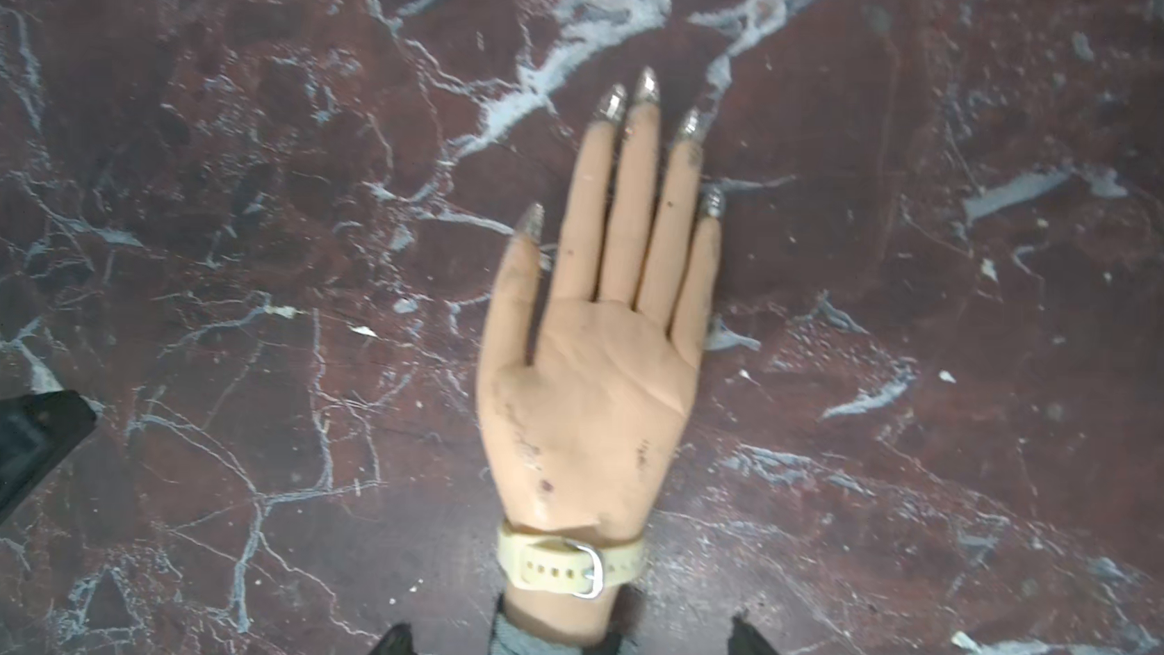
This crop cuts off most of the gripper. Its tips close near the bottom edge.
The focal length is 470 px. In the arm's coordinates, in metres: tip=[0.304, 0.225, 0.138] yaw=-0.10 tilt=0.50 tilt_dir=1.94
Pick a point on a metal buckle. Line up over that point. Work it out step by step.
Metal buckle: pixel (595, 576)
Spot straight below the gripper: (624, 517)
Offset right in the picture ≈ -0.009 m
Offset up in the picture ≈ -0.018 m
Picture right, in the arm's axes = (cos(yaw), sin(yaw)) = (cos(-0.10), sin(-0.10)) = (0.995, -0.100)
Picture up, in the arm's axes = (-sin(yaw), cos(yaw)) = (0.100, 0.995)
Move = offset right * picture right + offset up * picture up = -0.009 * (0.995, -0.100) + (-0.018) * (0.100, 0.995) = (-0.011, -0.017) m
Goal = tip + move = (0.304, 0.225) + (-0.011, -0.017) = (0.293, 0.208) m
Length of the move = sqrt((-0.011)^2 + (-0.017)^2) = 0.02025 m
Lined up before moving (within 0.02 m)? 0.02025 >= 0.02, so no
